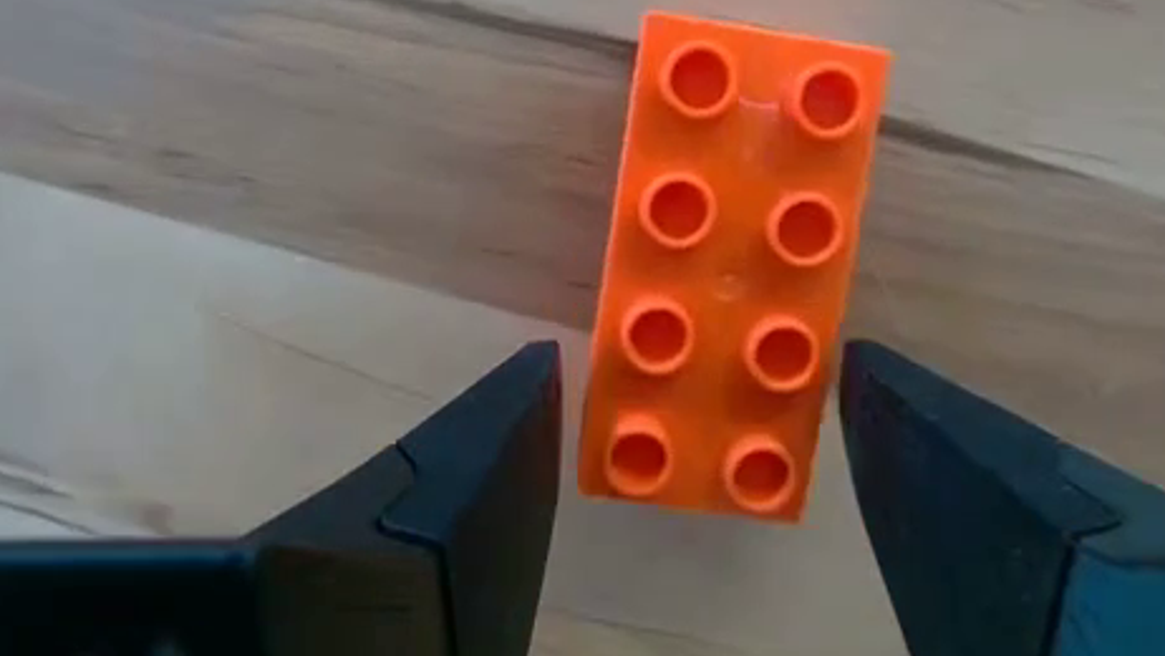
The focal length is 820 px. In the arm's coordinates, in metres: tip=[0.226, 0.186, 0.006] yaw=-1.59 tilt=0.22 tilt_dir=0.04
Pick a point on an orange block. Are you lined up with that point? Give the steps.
Orange block: pixel (732, 258)
Going straight down, the gripper lands at: (711, 372)
Offset right in the picture ≈ 0.002 m
Offset up in the picture ≈ 0.016 m
Picture right, in the arm's axes = (cos(yaw), sin(yaw)) = (cos(-1.59), sin(-1.59)) = (-0.019, -1.000)
Picture up, in the arm's axes = (-sin(yaw), cos(yaw)) = (1.000, -0.019)
Move = offset right × picture right + offset up × picture up = 0.002 × (-0.019, -1.000) + 0.016 × (1.000, -0.019) = (0.016, -0.002) m
Goal = tip + move = (0.226, 0.186) + (0.016, -0.002) = (0.242, 0.184) m
Length of the move = √(0.016² + (-0.002)²) = 0.016 m
Lined up (within 0.02 m)? 0.016 < 0.02, so yes
